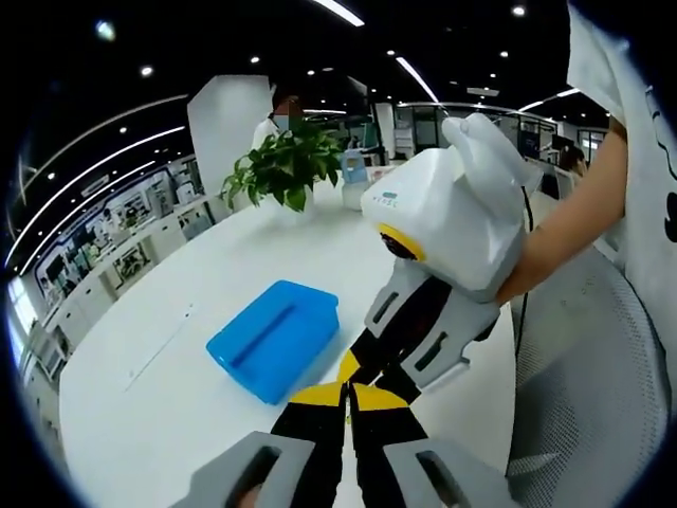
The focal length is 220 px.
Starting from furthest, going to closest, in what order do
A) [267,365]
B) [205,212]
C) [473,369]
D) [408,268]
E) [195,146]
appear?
[205,212], [195,146], [267,365], [473,369], [408,268]

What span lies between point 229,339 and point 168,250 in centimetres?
236.3

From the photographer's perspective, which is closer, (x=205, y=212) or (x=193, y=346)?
(x=193, y=346)

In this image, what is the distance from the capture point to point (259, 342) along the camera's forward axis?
1.009 feet

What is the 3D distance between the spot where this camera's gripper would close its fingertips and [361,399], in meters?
0.026

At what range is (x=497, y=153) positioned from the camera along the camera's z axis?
61mm

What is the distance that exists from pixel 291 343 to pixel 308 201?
489mm

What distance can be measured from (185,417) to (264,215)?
81.1 cm

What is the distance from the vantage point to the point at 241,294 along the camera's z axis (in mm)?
424

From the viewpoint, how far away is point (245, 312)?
11.73 inches

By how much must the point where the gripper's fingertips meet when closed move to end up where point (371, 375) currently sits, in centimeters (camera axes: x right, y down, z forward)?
(1.2, 1.7, 3.8)

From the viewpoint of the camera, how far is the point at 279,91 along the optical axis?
2.795m

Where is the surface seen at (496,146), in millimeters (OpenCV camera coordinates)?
(55, -47, 60)

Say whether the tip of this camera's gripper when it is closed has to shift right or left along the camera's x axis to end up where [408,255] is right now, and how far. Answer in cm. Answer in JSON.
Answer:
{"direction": "right", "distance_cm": 2.4}

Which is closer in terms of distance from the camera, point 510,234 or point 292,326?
point 510,234

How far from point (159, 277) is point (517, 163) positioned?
907mm

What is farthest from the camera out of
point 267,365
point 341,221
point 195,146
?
point 195,146

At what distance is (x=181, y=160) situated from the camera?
3513 mm

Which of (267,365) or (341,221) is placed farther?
(341,221)

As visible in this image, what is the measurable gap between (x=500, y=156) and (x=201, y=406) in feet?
1.255

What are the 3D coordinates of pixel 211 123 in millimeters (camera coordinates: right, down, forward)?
(-1849, -1982, 2011)

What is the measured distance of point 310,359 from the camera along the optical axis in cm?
27.1

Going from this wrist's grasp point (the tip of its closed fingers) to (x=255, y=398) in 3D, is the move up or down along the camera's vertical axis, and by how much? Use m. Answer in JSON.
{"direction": "down", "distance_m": 0.101}

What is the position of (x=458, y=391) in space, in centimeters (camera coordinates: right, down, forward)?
(12.3, 13.4, 20.8)

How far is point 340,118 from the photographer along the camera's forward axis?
431.6 cm

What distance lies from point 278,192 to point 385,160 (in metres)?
1.803

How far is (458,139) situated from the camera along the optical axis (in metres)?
0.070
